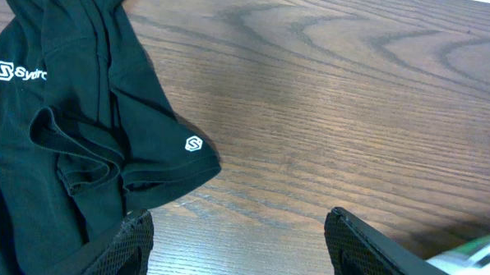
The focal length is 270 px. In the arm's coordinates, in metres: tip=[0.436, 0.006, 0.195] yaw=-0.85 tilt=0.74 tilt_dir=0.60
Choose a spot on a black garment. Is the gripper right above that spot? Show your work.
Black garment: pixel (89, 155)
Where the gripper would land: (219, 210)
Offset right in the image ~ -0.127 m
Offset up in the image ~ 0.050 m
Image right, in the arm's axes = (cos(yaw), sin(yaw)) = (cos(-0.85), sin(-0.85)) = (0.660, -0.751)
Image up, in the arm's axes = (-sin(yaw), cos(yaw)) = (0.751, 0.660)
Move = offset right * image right + offset up * image up = -0.127 * (0.660, -0.751) + 0.050 * (0.751, 0.660) = (-0.046, 0.128) m
Goal = tip + move = (0.436, 0.006) + (-0.046, 0.128) = (0.390, 0.134) m
Distance to move = sqrt((-0.046)**2 + 0.128**2) = 0.136 m
Lined up (within 0.02 m)? 0.136 >= 0.02, so no
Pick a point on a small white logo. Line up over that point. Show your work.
Small white logo: pixel (3, 73)
Where the gripper would land: (219, 210)
Offset right in the image ~ -0.242 m
Offset up in the image ~ 0.143 m
Image right, in the arm's axes = (cos(yaw), sin(yaw)) = (cos(-0.85), sin(-0.85)) = (0.660, -0.751)
Image up, in the arm's axes = (-sin(yaw), cos(yaw)) = (0.751, 0.660)
Move = offset right * image right + offset up * image up = -0.242 * (0.660, -0.751) + 0.143 * (0.751, 0.660) = (-0.052, 0.276) m
Goal = tip + move = (0.436, 0.006) + (-0.052, 0.276) = (0.384, 0.282) m
Distance to move = sqrt((-0.052)**2 + 0.276**2) = 0.281 m
Lined up before the move (within 0.02 m)? 0.281 >= 0.02, so no
